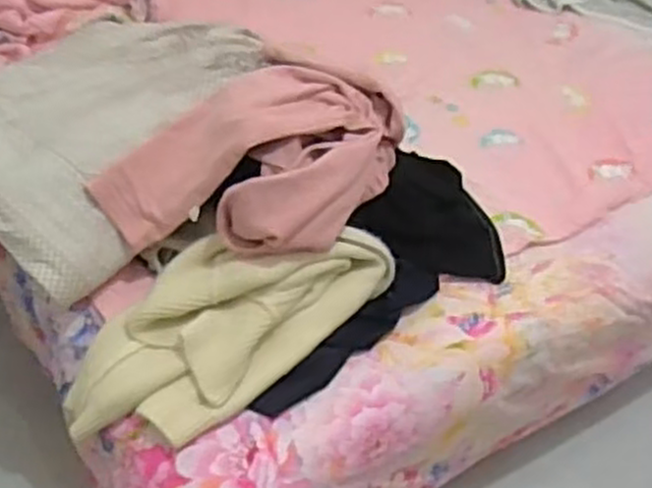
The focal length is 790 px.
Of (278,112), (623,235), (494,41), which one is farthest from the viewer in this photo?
(494,41)

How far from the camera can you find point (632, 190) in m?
1.367

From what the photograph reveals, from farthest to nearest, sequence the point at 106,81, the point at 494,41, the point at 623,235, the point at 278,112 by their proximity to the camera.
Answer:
the point at 494,41
the point at 623,235
the point at 106,81
the point at 278,112

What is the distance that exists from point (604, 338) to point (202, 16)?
953mm

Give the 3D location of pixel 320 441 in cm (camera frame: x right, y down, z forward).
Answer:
(-0.8, 24.7, 98.8)

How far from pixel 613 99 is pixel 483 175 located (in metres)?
0.380

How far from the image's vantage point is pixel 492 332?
44.09 inches

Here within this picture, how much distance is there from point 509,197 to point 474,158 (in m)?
0.113

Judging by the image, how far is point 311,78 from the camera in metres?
1.069

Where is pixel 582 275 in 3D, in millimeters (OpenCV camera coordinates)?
(381, 47, 1217)

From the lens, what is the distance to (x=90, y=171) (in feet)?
3.424

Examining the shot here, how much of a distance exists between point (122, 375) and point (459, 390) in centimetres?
44.7

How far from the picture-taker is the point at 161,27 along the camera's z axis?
134.6 centimetres

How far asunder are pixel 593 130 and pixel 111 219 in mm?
902

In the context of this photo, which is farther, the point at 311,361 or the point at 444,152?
the point at 444,152

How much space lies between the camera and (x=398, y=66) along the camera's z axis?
1.536 meters

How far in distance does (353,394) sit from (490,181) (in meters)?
0.484

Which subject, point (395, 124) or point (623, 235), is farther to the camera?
point (623, 235)

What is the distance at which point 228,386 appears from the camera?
3.215 ft

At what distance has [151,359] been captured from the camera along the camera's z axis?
39.23 inches

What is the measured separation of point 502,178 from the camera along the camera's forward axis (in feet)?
4.399

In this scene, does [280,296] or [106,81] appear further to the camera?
[106,81]

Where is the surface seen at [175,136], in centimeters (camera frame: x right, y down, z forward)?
(-20.9, -14.9, 107.7)
